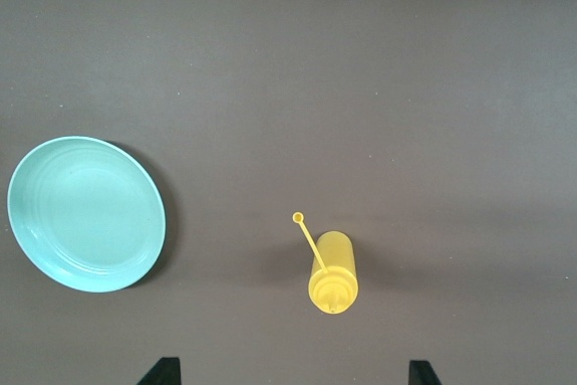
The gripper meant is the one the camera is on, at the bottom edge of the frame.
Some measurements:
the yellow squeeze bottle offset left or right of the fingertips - Right 2.2 cm
